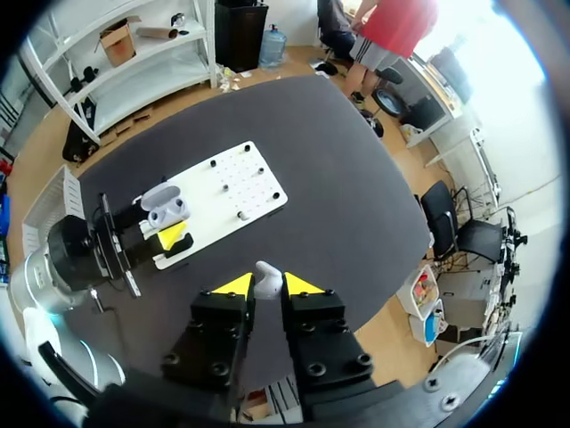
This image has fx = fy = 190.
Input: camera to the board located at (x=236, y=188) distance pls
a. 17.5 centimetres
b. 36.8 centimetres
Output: b
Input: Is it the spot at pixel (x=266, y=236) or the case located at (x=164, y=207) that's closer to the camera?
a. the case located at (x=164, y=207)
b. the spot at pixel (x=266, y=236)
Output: a
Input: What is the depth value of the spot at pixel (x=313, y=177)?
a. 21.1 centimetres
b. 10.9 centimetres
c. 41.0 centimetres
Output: c
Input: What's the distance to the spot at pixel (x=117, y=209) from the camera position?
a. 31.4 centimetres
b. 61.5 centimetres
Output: a
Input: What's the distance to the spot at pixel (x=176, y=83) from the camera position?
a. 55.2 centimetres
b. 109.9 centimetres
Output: b
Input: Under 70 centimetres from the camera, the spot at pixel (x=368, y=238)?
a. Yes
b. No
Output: a
